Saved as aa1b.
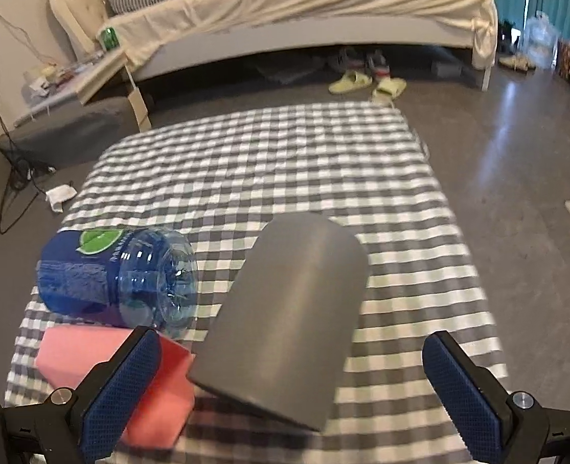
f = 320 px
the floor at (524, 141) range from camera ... 1069 mm
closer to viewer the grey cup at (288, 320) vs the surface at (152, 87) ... the grey cup at (288, 320)
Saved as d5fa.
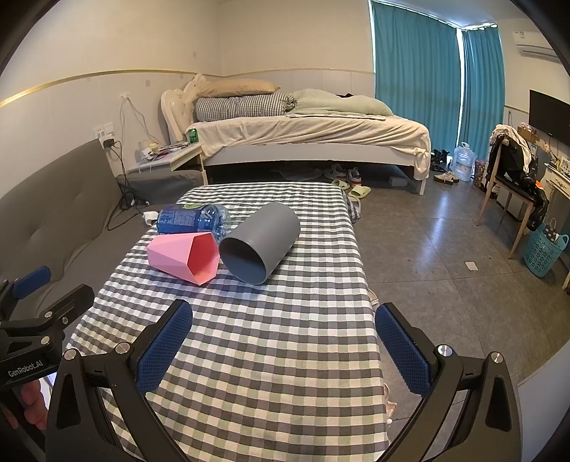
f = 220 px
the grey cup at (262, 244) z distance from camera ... 244 mm
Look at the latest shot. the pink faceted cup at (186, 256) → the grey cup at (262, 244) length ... 92 mm
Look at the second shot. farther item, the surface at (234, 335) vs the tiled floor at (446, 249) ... the tiled floor at (446, 249)
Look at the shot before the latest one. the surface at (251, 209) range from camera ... 267 mm
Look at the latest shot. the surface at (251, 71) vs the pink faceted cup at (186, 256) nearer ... the pink faceted cup at (186, 256)
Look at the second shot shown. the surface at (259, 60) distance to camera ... 2277 mm
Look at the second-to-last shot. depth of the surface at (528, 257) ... 731 mm
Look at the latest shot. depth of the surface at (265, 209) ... 291 mm
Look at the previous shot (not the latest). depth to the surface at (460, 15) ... 1071 mm
